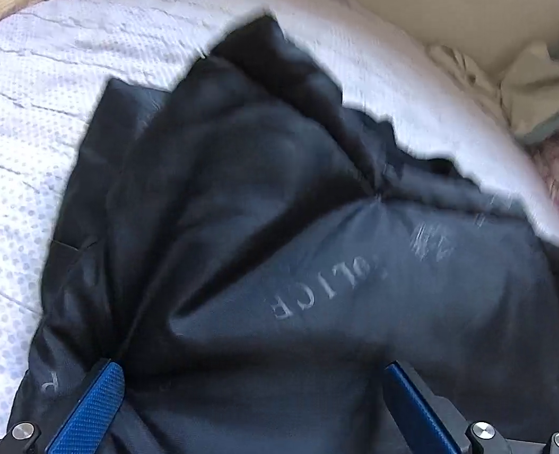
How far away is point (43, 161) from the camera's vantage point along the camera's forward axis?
0.17m

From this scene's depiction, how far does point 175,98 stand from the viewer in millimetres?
135

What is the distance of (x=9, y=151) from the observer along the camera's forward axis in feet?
0.54

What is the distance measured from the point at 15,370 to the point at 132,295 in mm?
78

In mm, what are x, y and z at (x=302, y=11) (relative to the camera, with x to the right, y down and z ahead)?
(47, -372, 472)

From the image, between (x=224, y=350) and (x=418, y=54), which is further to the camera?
(x=418, y=54)

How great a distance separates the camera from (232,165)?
124 millimetres

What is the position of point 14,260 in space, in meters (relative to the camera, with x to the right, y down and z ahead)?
(-0.138, 0.012, 0.129)

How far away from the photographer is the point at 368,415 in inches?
4.10

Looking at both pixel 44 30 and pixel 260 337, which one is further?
pixel 44 30

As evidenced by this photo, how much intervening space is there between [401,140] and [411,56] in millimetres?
387

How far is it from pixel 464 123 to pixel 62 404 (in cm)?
62.9

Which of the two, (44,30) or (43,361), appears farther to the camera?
(44,30)

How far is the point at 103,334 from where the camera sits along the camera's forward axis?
0.10 m

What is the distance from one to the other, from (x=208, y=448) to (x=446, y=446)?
7.8 centimetres

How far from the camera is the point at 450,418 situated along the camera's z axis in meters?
0.07

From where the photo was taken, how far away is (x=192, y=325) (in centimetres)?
10.0

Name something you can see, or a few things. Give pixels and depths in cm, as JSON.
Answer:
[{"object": "large dark navy padded jacket", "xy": [288, 282], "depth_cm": 11.2}]
